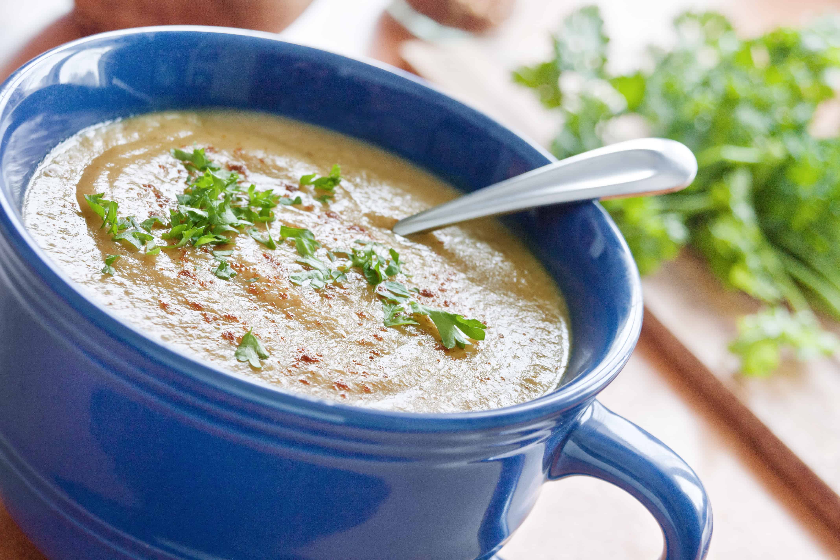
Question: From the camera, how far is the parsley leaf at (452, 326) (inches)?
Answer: 8.5

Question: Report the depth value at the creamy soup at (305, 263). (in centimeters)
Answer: 22.1

